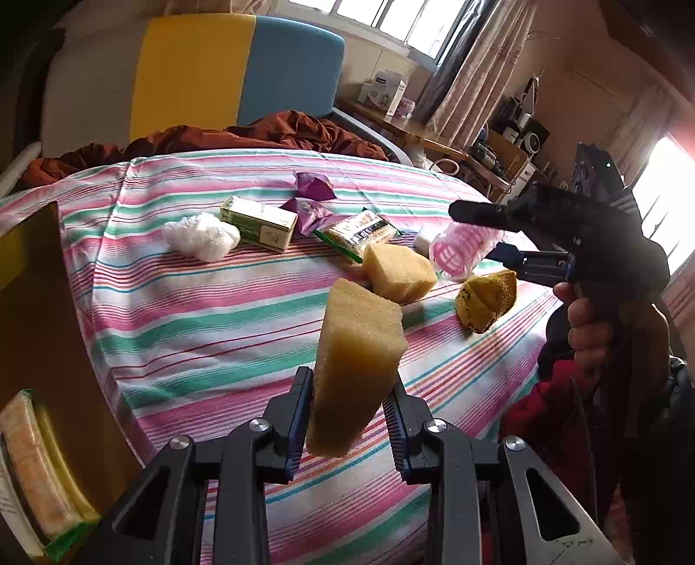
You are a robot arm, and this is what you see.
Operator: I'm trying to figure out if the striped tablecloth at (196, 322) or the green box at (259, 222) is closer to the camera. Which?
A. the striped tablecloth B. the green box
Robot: A
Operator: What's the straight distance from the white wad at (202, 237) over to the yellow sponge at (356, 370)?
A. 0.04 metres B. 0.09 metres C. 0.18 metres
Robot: C
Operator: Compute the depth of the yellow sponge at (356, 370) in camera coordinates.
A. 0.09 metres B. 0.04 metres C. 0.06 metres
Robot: A
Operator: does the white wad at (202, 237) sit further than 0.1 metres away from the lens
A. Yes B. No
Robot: A
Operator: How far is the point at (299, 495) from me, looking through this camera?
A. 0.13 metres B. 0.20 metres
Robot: A
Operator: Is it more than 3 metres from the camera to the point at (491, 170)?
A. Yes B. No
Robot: B
